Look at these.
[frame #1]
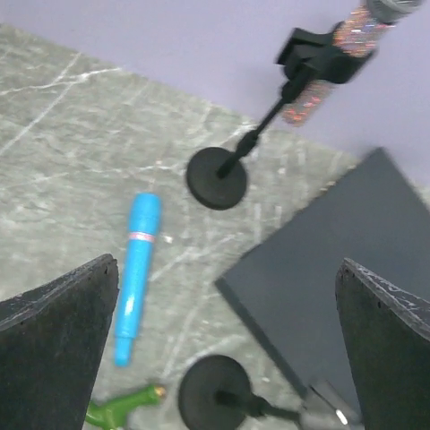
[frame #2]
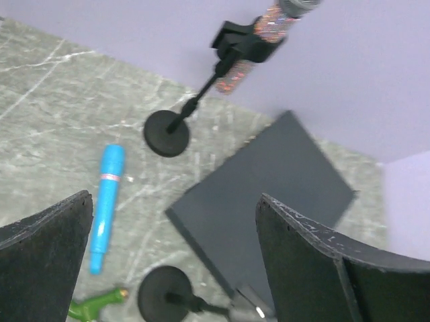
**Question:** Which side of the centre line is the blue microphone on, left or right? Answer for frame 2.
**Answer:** left

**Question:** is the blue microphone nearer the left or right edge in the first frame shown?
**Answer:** left

